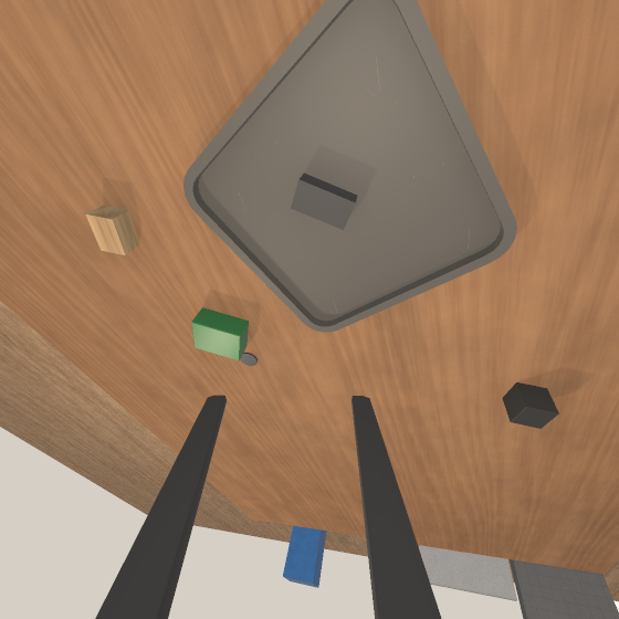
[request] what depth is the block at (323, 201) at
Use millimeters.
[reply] 204 mm.
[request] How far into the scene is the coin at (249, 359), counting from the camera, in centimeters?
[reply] 36.4 cm.
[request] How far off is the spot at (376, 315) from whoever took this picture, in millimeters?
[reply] 282 mm.
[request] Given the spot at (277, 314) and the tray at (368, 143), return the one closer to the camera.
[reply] The tray at (368, 143).
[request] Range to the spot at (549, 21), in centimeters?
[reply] 14.3 cm.
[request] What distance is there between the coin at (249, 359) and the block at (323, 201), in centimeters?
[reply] 22.7 cm.
